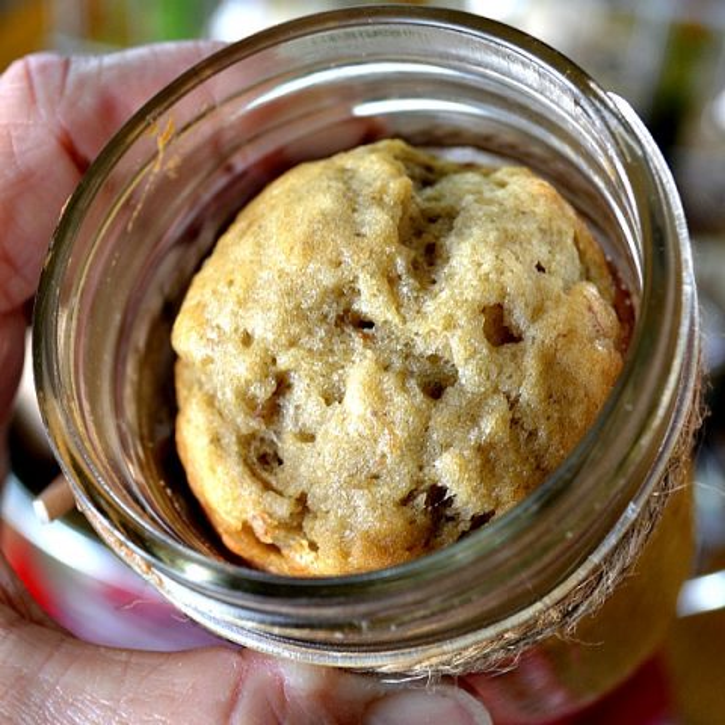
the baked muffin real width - 2.5 inches
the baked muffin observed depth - 8.3 inches
